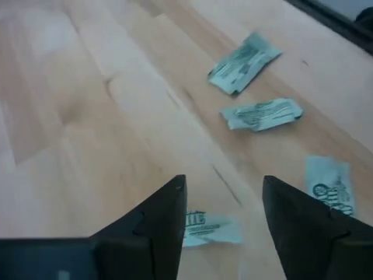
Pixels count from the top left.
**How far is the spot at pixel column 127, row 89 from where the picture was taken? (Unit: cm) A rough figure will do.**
approx. 22 centimetres

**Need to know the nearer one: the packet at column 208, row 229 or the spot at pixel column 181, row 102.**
the packet at column 208, row 229

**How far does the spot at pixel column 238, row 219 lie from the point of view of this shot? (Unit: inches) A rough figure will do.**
approx. 6 inches

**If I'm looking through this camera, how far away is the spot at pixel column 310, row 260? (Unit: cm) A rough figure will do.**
approx. 7 centimetres

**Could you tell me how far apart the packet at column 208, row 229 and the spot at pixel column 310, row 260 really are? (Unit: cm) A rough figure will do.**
approx. 8 centimetres

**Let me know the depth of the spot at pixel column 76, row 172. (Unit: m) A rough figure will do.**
approx. 0.19 metres

